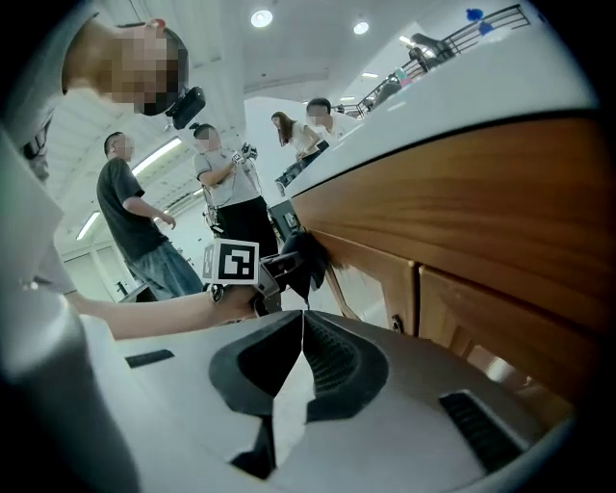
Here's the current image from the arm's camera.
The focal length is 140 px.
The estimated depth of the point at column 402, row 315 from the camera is 12.2 centimeters.
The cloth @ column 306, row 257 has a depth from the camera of 31.4 centimeters.
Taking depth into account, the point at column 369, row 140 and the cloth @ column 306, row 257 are 26.4 centimeters apart.
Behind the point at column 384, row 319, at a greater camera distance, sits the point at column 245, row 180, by 102.2 centimeters.
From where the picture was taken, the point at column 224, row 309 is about 20.2 centimeters away.
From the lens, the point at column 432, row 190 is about 5.3 centimeters away.
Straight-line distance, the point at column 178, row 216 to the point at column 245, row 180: 539.3 centimeters.
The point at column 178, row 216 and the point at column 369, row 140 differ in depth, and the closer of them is the point at column 369, row 140.
